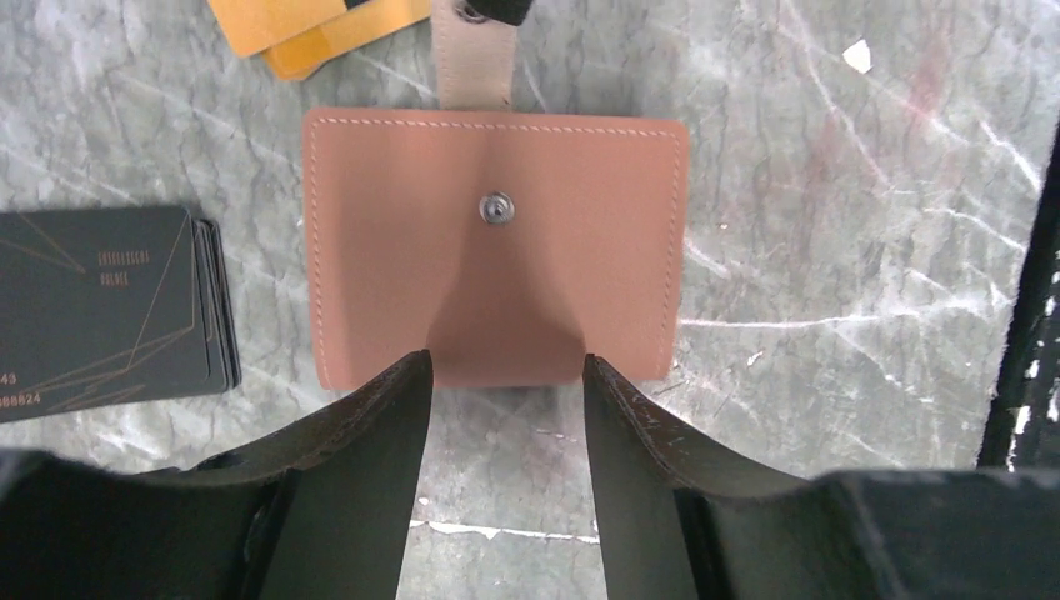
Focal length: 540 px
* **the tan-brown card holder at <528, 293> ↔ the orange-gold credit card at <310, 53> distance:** 10 cm
